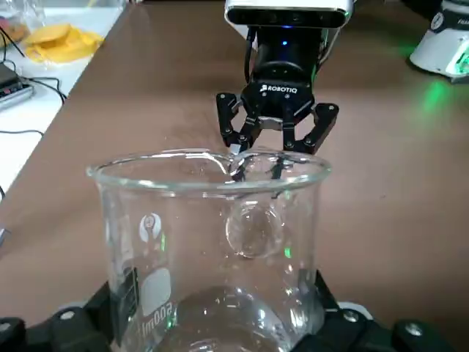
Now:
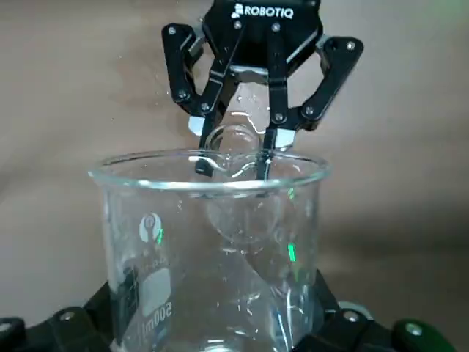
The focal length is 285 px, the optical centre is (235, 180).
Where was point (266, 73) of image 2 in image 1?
[281, 121]
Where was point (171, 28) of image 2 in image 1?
[222, 95]
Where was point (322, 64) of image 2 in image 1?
[314, 120]
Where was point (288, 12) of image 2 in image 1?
[294, 90]
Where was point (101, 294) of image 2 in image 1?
on the gripper
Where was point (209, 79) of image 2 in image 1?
[246, 122]
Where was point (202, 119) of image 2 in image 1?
[239, 145]
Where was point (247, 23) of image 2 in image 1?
[270, 93]
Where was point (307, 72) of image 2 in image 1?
hidden
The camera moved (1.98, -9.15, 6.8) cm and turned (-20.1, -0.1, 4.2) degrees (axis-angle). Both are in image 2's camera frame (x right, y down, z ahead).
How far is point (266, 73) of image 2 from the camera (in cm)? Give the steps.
In image 1: (281, 121)
Lens distortion: small
With the camera's turn undone = (281, 121) rotated by (20.1, 0.1, -4.2) degrees = (279, -1)
Disparity in y = -1 - 73 = -74 px
Pixels from centre = -1 - 180 = -181 px
Depth = (focal length * move down - pixels from centre * move ahead) / disparity = (285 * (-9.15) - (-181) * 6.8) / (-74) = (-2607.75 - (-1230.8)) / (-74) = -1376.95 / (-74) = 18.6 cm
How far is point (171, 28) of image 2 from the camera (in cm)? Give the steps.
In image 1: (222, 95)
Lens distortion: small
With the camera's turn undone = (222, 95) rotated by (20.1, 0.1, -4.2) degrees = (208, -31)
Disparity in y = -31 - 28 = -59 px
Pixels from centre = -31 - 180 = -211 px
Depth = (focal length * move down - pixels from centre * move ahead) / disparity = (285 * (-9.15) - (-211) * 6.8) / (-59) = (-2607.75 - (-1434.8)) / (-59) = -1172.95 / (-59) = 19.9 cm
